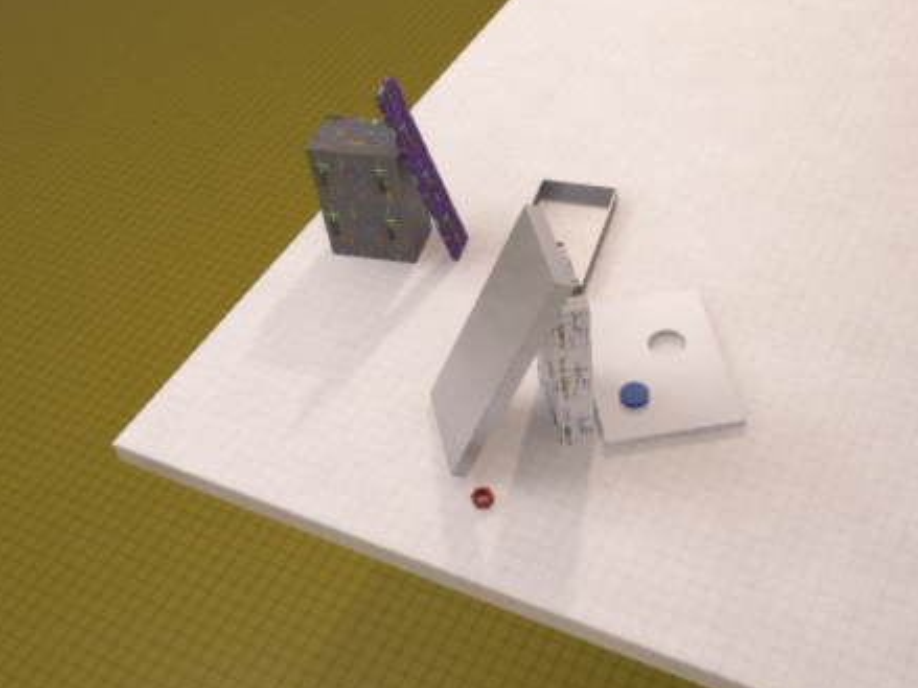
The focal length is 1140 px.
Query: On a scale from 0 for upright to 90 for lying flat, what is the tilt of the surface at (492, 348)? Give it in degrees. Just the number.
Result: 29
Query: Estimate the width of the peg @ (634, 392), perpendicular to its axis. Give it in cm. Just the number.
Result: 3.0
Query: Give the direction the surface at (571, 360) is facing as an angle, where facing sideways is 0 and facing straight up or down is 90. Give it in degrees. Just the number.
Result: 0
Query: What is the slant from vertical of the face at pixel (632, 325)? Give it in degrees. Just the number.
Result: 90
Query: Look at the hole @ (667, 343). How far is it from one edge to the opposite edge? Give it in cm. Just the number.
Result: 4.0
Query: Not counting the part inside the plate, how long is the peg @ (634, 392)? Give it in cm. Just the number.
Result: 0.6
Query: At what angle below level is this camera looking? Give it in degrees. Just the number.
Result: 45
